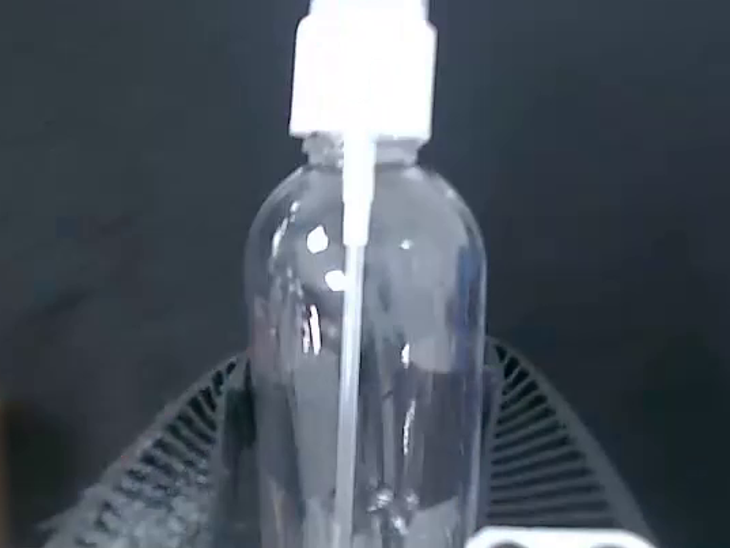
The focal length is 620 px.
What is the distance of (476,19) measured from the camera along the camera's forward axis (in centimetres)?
27.4

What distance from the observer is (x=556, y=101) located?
0.256m

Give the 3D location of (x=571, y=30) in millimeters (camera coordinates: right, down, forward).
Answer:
(89, -105, 269)

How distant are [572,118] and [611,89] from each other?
22 millimetres

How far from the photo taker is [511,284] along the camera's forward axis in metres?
0.228

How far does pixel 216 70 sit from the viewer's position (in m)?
0.271

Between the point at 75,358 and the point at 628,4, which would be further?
the point at 628,4

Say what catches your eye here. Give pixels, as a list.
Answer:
- capped spray bottle [367,295]

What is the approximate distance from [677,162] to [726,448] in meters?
0.108

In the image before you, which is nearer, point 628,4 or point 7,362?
point 7,362

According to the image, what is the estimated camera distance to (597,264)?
23.0cm

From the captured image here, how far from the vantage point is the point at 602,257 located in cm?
23.1

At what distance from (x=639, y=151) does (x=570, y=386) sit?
10.0 cm

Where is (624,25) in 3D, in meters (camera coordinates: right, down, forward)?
(0.112, -0.107, 0.269)

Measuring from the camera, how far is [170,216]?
245 millimetres

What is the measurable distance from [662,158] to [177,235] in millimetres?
193

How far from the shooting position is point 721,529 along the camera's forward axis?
196 millimetres
